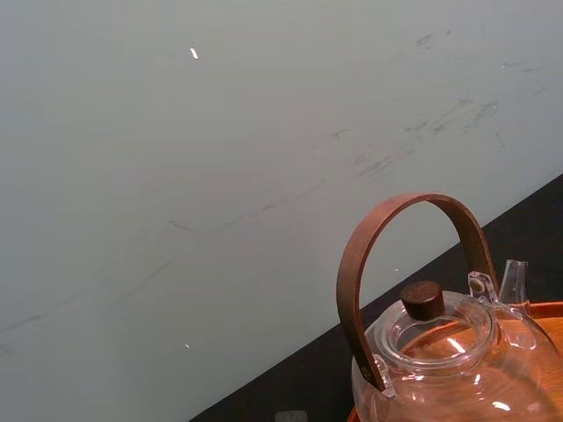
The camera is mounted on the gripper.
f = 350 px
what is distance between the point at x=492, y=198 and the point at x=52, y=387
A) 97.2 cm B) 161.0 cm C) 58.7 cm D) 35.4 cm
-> C
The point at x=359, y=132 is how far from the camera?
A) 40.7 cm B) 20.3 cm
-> A
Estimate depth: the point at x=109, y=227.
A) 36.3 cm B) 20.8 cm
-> A
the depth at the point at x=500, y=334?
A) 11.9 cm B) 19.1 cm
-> B
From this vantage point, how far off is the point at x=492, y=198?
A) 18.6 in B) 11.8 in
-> A
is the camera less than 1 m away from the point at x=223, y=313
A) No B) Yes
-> B
